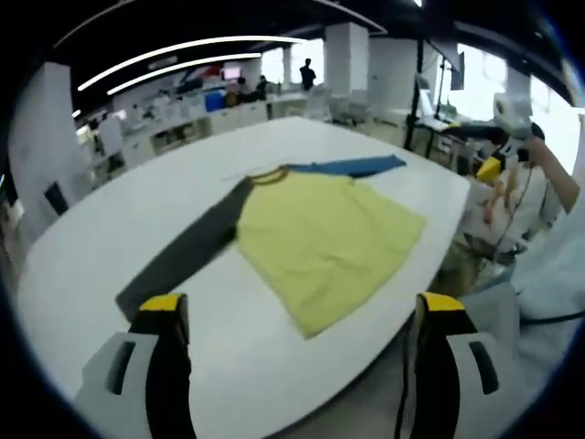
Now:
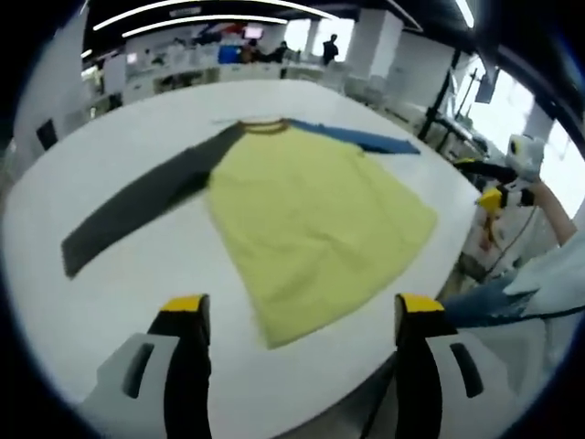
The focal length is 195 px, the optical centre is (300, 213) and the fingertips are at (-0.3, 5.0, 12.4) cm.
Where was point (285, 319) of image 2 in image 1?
[314, 318]
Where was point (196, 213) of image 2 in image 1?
[235, 260]
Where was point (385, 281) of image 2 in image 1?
[383, 280]
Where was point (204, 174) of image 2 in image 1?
[232, 228]
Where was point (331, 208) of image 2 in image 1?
[334, 236]
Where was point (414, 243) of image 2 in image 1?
[404, 249]
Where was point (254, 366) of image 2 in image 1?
[296, 353]
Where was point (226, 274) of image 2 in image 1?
[266, 297]
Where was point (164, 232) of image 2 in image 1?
[213, 277]
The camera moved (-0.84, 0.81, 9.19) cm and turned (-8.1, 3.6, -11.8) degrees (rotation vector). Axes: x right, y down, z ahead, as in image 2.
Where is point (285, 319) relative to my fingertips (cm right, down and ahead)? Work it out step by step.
Match in image 1: (314, 318)
Lens distortion: too large to triangulate
Depth ~ 16.6 cm
Right of the camera ~ -1.4 cm
Down from the camera ~ 10.1 cm
From the fingertips = (right, down, depth) - fingertips = (-1.4, 10.1, 16.6) - (-0.3, 5.0, 12.4) = (-1.1, 5.1, 4.2) cm
Between the fingers? no
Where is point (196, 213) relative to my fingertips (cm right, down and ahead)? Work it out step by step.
Match in image 1: (235, 260)
Lens distortion: too large to triangulate
Depth ~ 23.4 cm
Right of the camera ~ -13.8 cm
Down from the camera ~ -0.1 cm
From the fingertips = (right, down, depth) - fingertips = (-13.8, -0.1, 23.4) - (-0.3, 5.0, 12.4) = (-13.5, -5.1, 11.0) cm
Between the fingers? no
